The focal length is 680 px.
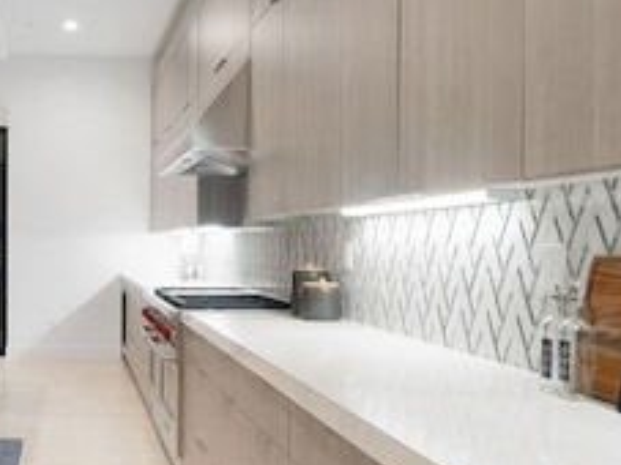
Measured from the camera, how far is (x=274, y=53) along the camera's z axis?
9.38 ft

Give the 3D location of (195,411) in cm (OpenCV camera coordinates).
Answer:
(-51, 78, 290)

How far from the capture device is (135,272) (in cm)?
649

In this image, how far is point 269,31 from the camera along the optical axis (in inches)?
116

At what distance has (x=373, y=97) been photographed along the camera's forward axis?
6.60 feet

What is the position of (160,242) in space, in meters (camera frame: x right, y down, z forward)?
(-1.50, 0.09, 6.58)

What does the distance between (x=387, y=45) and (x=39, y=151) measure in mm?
5120

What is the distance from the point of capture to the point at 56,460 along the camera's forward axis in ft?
11.4

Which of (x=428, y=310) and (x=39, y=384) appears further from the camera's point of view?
(x=39, y=384)

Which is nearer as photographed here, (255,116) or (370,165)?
(370,165)

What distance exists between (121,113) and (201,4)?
2333 millimetres

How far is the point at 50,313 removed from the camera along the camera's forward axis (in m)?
6.23

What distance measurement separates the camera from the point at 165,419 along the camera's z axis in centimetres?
356

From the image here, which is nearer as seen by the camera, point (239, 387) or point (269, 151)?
point (239, 387)

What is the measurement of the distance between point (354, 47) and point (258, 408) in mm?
1086

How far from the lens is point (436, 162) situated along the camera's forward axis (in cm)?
173

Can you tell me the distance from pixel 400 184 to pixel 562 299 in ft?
1.45

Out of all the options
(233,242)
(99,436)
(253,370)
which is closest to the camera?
(253,370)

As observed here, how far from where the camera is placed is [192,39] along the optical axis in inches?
187

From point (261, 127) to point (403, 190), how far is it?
1307 millimetres

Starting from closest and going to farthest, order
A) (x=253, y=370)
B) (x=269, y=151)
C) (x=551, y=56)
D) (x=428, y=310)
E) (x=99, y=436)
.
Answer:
(x=551, y=56), (x=253, y=370), (x=428, y=310), (x=269, y=151), (x=99, y=436)

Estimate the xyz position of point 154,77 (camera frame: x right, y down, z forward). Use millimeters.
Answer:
(-1541, -1520, 6522)

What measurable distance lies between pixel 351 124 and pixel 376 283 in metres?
0.80
